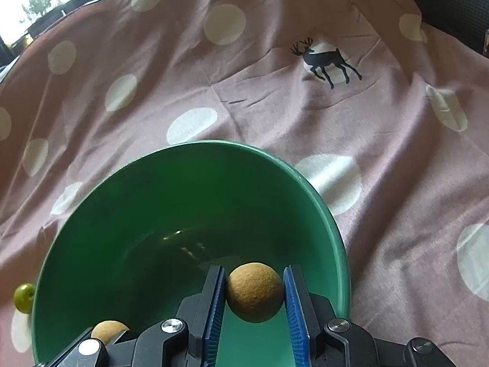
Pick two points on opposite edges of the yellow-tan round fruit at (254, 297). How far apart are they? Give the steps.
True size ~ 2.5 cm
Edges: (251, 322), (259, 262)
Apparent size = sqrt((259 - 251)**2 + (322 - 262)**2) = 61 px
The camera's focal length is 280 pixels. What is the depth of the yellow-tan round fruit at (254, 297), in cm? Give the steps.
Depth = focal length * true size / apparent size = 280 * 2.5 / 61 = 11.5 cm
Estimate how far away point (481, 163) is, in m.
0.219
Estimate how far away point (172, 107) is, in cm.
36.5
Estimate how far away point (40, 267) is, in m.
0.255
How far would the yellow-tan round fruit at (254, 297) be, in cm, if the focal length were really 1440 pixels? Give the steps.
Depth = focal length * true size / apparent size = 1440 * 2.5 / 61 = 59.0 cm
